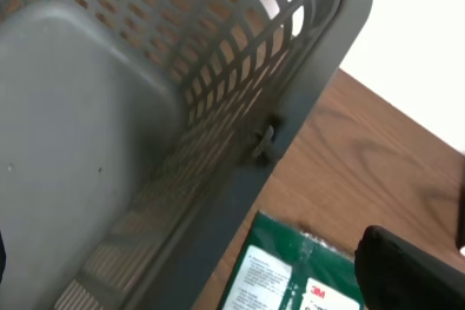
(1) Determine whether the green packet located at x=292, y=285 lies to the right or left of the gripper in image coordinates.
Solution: Right
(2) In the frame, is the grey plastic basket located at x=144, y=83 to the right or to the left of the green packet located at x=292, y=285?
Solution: Left
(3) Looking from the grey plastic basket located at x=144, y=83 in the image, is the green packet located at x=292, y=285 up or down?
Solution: Down
